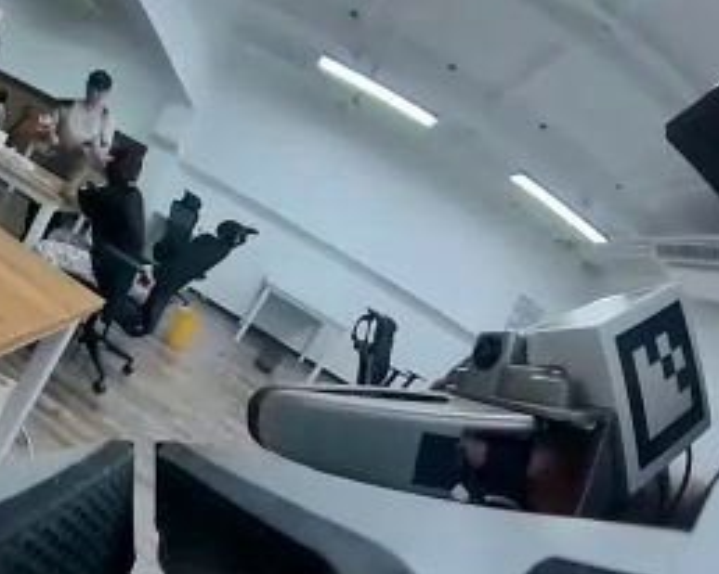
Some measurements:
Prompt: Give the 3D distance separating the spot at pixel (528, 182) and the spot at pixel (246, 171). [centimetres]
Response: about 300.1 cm

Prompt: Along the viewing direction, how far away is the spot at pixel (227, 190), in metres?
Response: about 4.747 m

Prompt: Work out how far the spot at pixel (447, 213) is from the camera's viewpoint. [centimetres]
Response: about 546.8 cm

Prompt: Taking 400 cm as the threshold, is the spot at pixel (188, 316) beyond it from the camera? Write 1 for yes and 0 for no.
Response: 0

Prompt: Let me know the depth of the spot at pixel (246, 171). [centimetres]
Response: about 481.8 cm

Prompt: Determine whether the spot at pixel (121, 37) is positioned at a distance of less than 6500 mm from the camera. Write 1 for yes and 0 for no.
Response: 1

